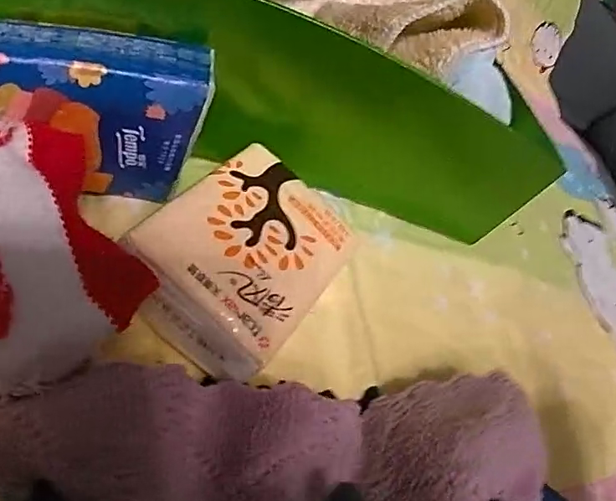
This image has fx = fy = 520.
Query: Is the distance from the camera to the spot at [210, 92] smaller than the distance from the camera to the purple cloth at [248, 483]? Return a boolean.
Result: False
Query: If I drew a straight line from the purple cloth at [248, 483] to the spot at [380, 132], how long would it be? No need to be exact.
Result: 142 millimeters.
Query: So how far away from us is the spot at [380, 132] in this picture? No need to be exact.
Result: 198 millimeters.
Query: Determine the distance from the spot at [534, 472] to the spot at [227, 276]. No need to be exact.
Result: 113 millimeters.
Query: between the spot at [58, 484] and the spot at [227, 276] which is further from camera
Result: The spot at [227, 276].
